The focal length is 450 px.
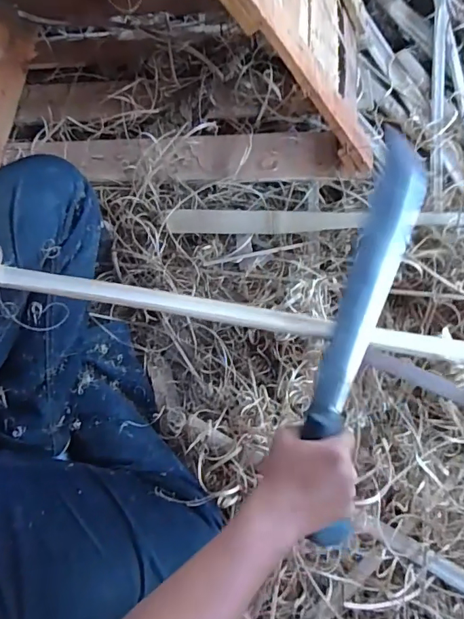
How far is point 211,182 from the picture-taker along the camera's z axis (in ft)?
2.234

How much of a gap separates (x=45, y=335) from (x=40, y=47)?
578mm

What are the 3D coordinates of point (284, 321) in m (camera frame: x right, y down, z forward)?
(0.052, 0.012, 0.459)

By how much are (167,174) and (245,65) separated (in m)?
0.222

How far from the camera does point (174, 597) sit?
0.363m

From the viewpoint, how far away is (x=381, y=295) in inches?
17.88

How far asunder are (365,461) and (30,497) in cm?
41.9

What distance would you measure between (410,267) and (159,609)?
0.547 m

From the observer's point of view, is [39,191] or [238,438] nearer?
[39,191]

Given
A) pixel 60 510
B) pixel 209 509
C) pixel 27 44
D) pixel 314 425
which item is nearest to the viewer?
pixel 314 425

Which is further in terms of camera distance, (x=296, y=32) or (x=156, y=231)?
(x=156, y=231)

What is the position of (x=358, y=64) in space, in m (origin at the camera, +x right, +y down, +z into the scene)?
(0.203, -0.396, 0.735)

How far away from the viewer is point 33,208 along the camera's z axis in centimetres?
50.0

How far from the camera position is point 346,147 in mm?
615

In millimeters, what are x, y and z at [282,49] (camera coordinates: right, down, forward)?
(52, -275, 478)

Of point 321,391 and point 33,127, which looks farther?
point 33,127

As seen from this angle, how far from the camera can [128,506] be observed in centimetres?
51.3

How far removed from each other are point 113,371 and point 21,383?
13.3 cm

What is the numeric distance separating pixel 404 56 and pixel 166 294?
622mm

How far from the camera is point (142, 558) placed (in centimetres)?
49.9

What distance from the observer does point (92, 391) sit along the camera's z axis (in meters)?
0.629

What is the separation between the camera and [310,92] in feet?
1.731

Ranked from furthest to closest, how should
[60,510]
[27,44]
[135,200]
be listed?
[27,44] > [135,200] > [60,510]
